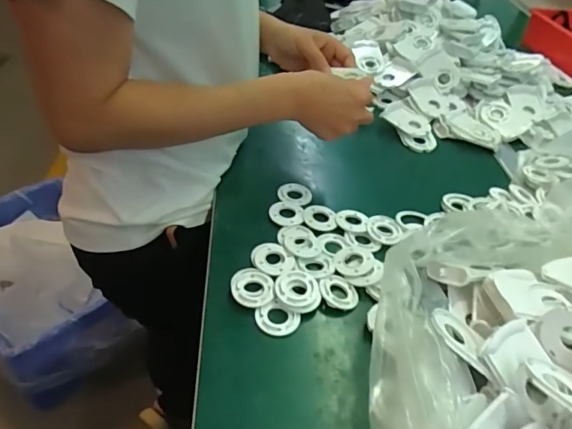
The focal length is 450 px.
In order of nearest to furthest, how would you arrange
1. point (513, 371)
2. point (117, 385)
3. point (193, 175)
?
point (513, 371)
point (193, 175)
point (117, 385)

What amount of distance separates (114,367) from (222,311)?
0.824m

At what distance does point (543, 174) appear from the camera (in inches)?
26.50

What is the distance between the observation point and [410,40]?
0.879 meters

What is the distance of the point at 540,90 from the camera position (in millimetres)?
844

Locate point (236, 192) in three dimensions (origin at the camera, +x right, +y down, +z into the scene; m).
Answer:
(-0.068, -0.030, 0.609)

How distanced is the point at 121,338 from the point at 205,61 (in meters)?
0.862

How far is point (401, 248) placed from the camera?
0.432 metres

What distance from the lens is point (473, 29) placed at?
0.904 meters

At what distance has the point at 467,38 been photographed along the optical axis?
89.4 centimetres

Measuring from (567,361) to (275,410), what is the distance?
0.839ft

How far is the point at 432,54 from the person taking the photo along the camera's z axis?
852 mm

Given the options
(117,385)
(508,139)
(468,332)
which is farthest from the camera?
(117,385)

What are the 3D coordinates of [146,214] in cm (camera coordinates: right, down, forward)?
(-16.8, 0.0, 54.0)

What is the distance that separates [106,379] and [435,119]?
97.4 cm

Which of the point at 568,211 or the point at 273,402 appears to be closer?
the point at 273,402

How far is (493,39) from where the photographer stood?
91.1cm

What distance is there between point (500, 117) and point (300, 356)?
0.611m

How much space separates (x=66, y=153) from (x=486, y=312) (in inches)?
19.85

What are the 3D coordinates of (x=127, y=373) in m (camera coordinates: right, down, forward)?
(-0.396, 0.396, 1.119)

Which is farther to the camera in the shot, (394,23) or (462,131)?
(394,23)

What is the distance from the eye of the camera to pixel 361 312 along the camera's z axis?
474mm
